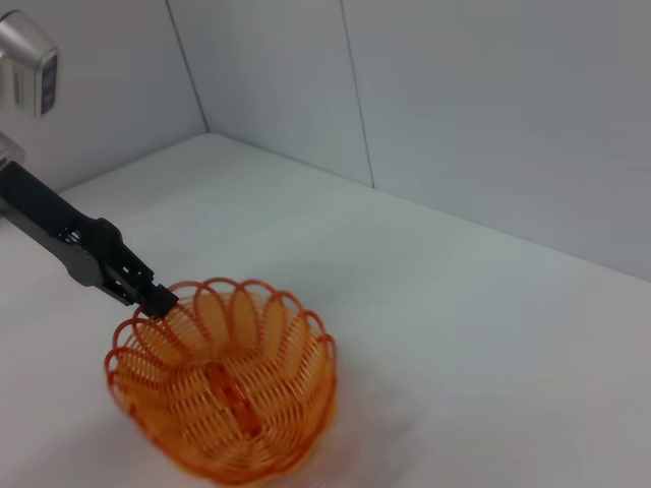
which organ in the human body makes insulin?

the pancreas

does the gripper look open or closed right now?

it looks closed

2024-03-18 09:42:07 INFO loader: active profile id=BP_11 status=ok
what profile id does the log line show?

BP_11

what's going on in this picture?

a dark gripper is at the rim of an orange woven basket sitting on a white surface, with plain pale walls behind it.

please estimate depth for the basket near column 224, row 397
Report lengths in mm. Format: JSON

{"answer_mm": 413}

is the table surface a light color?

yes, the surface is white.

